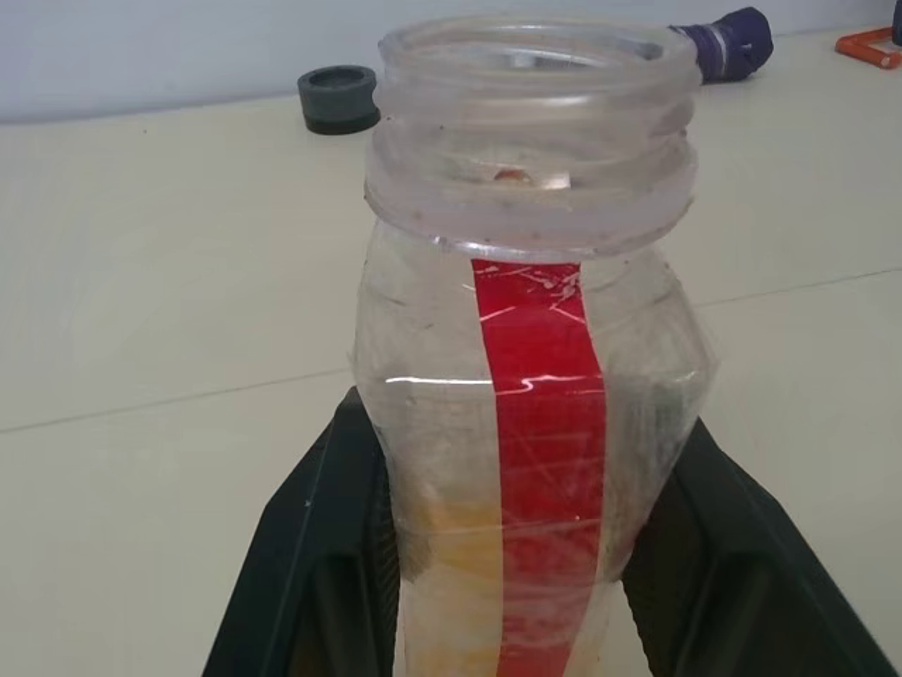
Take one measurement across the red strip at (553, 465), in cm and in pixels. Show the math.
Actual size ~ 1.1 cm
Edges: (500, 469), (604, 463)
Size in pixels = sqrt((604 - 500)**2 + (469 - 463)**2) = 104 px
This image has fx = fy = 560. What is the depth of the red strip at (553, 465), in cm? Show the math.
Distance from the camera = focal length * actual size / size in pixels = 560 * 1.1 / 104 = 5.9 cm
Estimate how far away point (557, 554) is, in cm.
6.4
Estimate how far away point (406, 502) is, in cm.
6.6
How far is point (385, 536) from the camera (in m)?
0.065
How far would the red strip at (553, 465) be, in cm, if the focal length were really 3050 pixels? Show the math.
Distance from the camera = focal length * actual size / size in pixels = 3050 * 1.1 / 104 = 32.3 cm
